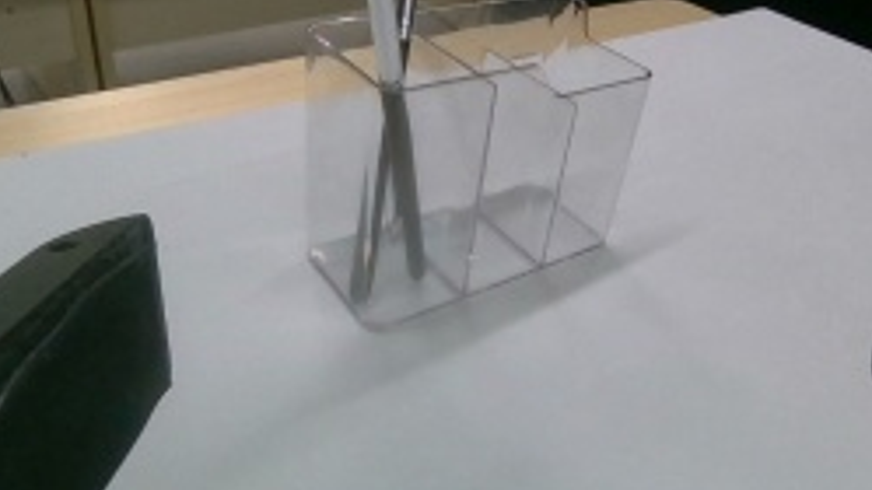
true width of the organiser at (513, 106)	13.0 cm
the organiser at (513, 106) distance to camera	26.4 cm
